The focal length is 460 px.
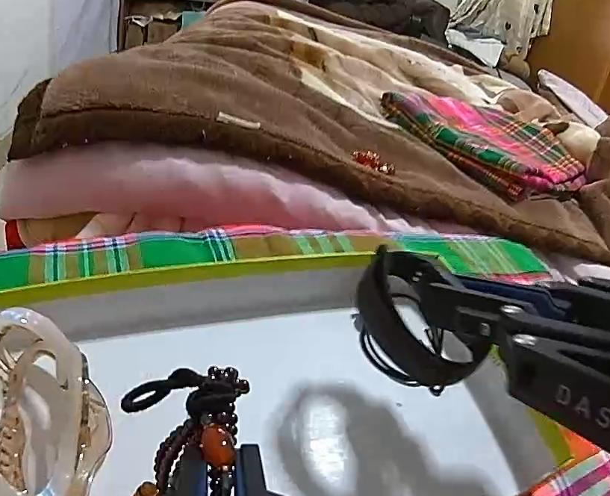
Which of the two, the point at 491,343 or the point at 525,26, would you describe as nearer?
the point at 491,343

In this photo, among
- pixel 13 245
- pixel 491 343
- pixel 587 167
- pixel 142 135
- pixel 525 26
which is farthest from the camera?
pixel 525 26

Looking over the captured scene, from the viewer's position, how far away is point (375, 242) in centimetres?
33.2

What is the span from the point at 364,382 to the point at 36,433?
161mm

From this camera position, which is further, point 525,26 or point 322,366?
point 525,26

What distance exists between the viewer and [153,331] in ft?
0.718

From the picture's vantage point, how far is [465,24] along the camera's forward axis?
226.4 centimetres

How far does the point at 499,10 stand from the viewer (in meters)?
2.230

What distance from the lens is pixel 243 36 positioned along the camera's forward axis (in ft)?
2.229

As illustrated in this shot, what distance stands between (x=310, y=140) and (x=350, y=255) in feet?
0.801

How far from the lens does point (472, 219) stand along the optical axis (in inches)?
19.26

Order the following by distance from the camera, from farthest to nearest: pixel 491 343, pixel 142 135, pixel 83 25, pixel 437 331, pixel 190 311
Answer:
pixel 83 25 → pixel 142 135 → pixel 190 311 → pixel 437 331 → pixel 491 343

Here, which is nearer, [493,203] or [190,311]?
[190,311]

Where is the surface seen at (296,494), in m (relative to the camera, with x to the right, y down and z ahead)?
(-0.001, 0.101, 0.170)

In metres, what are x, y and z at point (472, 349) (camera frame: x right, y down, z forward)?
(0.073, 0.040, 0.185)

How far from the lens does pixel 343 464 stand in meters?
0.188

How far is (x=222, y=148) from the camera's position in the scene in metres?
0.404

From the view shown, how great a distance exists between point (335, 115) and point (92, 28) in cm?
162.9

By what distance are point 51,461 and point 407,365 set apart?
14.8 cm

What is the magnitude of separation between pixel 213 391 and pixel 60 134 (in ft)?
1.149

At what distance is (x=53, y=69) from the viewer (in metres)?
1.417

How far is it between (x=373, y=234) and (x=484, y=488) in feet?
0.651

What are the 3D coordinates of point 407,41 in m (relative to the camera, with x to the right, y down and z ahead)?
(0.407, -0.785, 1.587)
